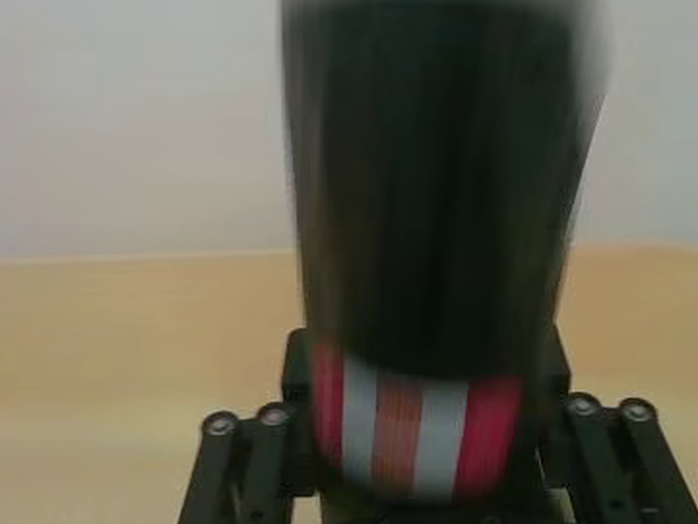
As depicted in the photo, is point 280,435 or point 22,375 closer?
point 280,435

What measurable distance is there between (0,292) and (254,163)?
11.0 centimetres

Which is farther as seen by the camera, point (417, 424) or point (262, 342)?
point (262, 342)

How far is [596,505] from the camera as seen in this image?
127mm

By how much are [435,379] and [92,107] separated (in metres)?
0.24

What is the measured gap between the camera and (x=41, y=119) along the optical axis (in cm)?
31.3

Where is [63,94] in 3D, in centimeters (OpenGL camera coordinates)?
(-11.4, 6.7, -30.5)

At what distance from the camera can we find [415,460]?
0.403ft

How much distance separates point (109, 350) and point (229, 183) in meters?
0.09

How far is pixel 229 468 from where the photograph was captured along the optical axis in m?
0.15

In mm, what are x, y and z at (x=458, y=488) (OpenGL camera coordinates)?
(18, -36, -125)

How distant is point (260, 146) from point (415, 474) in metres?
0.22

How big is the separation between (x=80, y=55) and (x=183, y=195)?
74 millimetres

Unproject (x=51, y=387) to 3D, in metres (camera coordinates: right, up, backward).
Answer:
(-0.119, -0.050, -0.316)

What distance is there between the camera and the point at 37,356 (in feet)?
1.01

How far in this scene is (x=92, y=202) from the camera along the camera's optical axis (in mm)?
341

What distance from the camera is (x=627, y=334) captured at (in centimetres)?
30.8

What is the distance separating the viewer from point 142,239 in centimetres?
35.4

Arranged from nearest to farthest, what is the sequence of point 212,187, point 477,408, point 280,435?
point 477,408
point 280,435
point 212,187

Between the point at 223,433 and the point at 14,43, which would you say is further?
the point at 14,43

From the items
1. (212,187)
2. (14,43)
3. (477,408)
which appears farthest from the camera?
(212,187)

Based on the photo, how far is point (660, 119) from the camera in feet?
1.05
